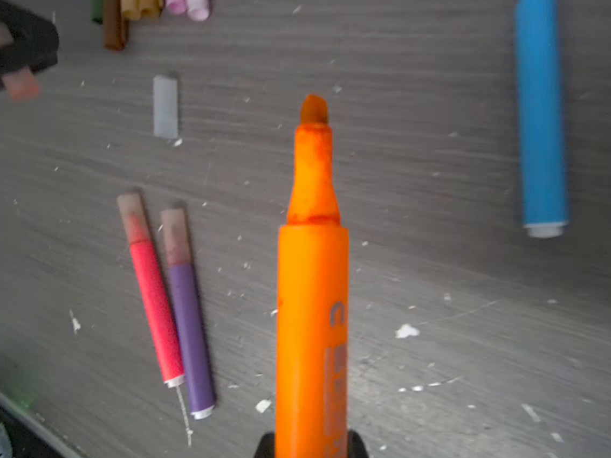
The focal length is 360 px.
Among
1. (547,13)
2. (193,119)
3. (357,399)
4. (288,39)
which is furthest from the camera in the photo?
(193,119)

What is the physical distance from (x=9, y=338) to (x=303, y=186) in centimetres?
41.6

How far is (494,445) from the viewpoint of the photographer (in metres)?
0.172

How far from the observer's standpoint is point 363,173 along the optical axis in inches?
7.95

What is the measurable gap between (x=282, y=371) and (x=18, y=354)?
397mm

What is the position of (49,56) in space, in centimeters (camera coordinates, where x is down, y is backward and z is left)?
(-9.5, -22.1, 15.1)

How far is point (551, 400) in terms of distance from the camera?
0.533 ft

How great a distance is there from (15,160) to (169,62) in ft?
0.659

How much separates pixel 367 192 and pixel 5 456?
405 millimetres

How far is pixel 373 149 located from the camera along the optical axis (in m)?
0.200

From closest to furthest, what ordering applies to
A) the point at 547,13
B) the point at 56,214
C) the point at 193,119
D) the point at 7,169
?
the point at 547,13, the point at 193,119, the point at 56,214, the point at 7,169

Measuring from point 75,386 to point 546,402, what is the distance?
0.348m

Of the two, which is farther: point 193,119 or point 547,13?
point 193,119

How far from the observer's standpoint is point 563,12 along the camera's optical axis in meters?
0.164

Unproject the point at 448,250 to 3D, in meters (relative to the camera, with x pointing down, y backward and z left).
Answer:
(0.011, -0.183, -0.073)

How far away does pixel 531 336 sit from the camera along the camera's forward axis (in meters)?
0.166

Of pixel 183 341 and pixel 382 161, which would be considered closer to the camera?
pixel 382 161

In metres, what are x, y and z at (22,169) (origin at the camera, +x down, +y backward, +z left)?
(-0.051, -0.342, 0.261)

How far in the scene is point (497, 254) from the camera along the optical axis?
0.173 metres

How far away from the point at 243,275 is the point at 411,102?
139 mm

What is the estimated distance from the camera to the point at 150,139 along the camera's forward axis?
27.2cm

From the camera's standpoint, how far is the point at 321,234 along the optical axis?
0.234 feet
